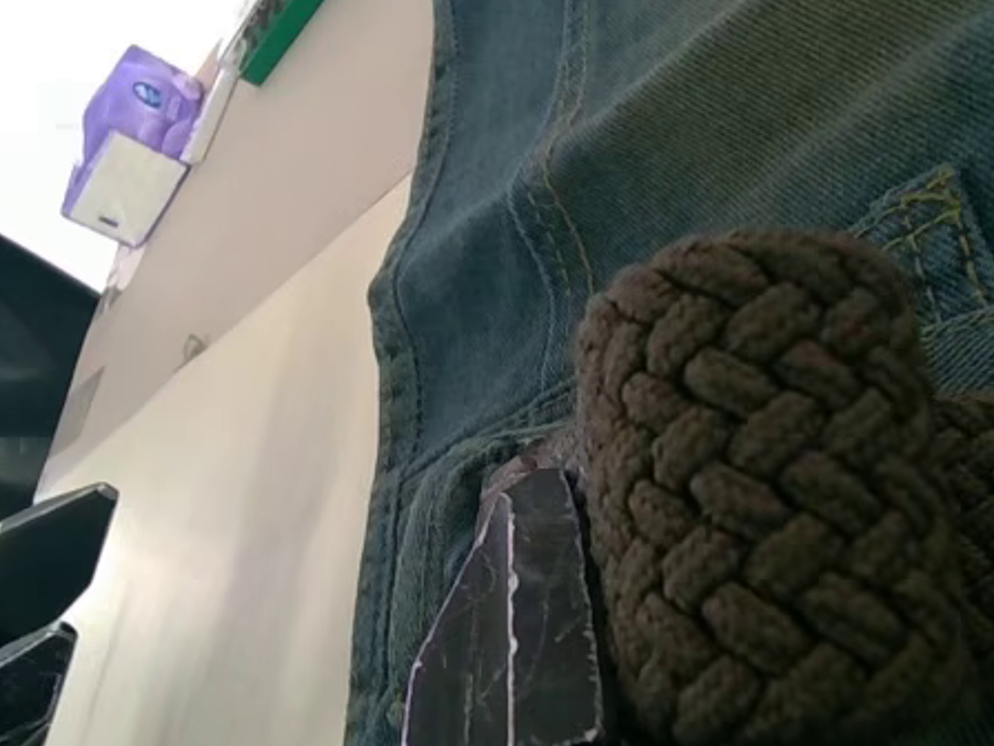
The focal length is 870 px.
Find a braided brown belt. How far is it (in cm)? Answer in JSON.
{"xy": [842, 551], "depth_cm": 5.8}
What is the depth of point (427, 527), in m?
0.182
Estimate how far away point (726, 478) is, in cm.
6.1
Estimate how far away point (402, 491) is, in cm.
21.4
